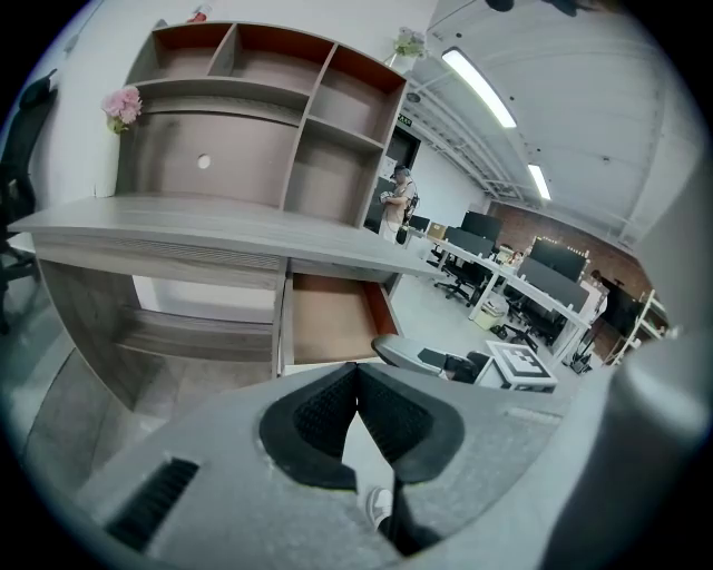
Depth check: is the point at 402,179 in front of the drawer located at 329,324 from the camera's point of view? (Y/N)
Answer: N.
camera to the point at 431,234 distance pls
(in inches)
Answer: Roughly 103.3 in.
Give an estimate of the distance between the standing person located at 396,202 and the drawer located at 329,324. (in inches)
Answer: Roughly 90.7 in.
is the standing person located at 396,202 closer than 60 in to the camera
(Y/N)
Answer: N.
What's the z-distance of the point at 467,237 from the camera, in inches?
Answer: Roughly 82.2 in.
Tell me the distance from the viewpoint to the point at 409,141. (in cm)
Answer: Roughly 273.6 cm.
